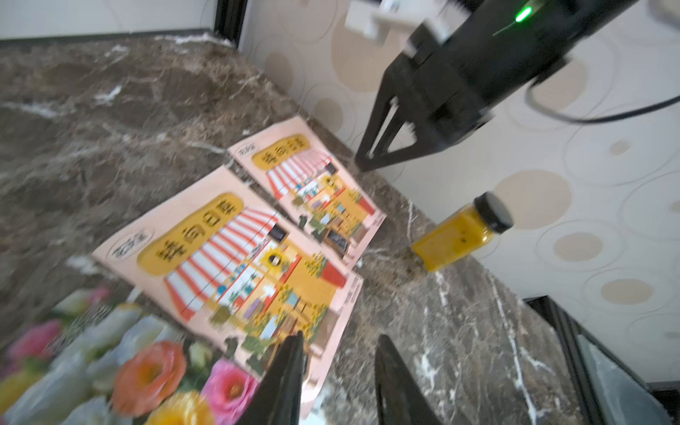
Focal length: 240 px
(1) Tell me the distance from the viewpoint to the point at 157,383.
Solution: 13.4 cm
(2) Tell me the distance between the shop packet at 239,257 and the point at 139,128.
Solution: 14.2 cm
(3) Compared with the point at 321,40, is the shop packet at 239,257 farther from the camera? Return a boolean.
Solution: false
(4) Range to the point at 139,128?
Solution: 21.0 cm
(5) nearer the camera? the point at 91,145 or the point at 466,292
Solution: the point at 91,145
